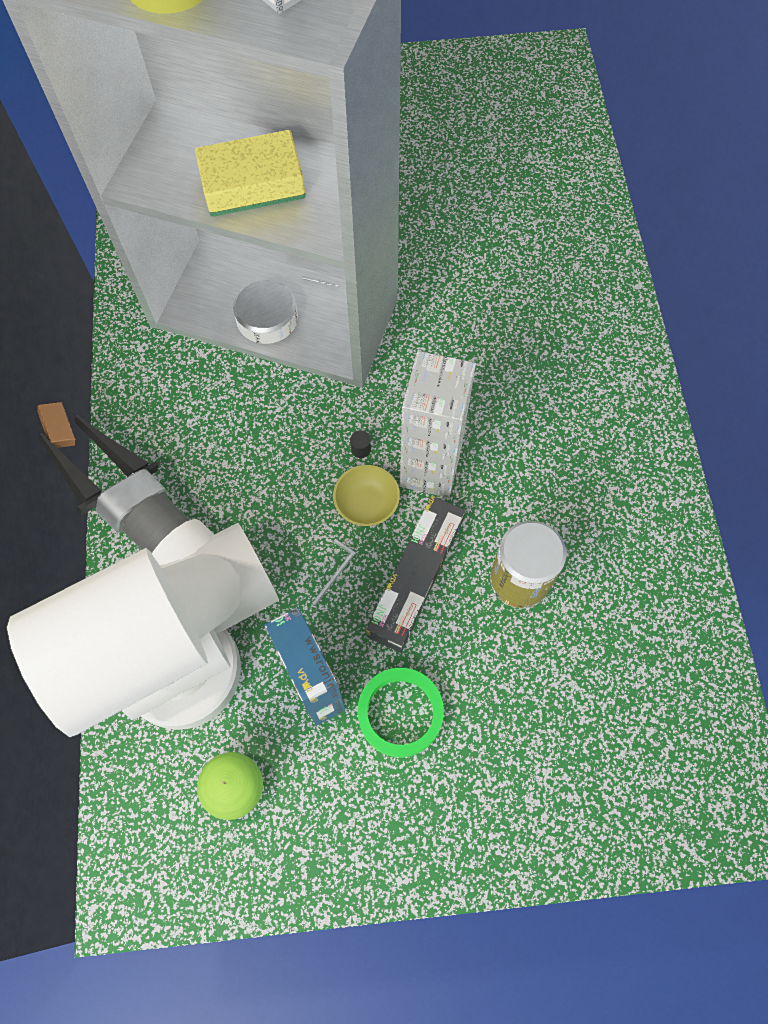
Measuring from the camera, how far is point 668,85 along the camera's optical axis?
2.262 m

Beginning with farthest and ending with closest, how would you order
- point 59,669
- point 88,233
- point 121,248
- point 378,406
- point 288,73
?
1. point 88,233
2. point 378,406
3. point 121,248
4. point 288,73
5. point 59,669

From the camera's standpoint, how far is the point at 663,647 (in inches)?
40.37

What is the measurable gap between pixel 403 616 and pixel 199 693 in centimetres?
24.8

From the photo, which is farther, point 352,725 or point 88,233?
point 88,233

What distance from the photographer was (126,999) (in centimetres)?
147.9

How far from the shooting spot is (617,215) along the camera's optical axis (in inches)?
49.91

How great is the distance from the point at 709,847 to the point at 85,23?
107.2 centimetres

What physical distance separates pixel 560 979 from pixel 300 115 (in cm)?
141.4

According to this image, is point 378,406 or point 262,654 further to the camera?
point 378,406

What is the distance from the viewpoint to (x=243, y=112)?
3.230 feet

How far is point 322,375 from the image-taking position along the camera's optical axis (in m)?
1.167

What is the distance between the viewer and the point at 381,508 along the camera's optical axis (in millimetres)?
1091

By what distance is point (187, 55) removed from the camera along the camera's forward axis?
0.935 meters

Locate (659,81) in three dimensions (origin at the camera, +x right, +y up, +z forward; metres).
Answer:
(0.727, 1.137, 2.268)

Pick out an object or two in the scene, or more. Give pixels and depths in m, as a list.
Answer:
- block (56,424): 1.044 m
- hex key (337,572): 1.058 m

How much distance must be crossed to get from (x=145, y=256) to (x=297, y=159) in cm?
27.6

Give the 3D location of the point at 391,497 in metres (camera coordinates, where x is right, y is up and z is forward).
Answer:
(0.009, 0.018, 1.088)
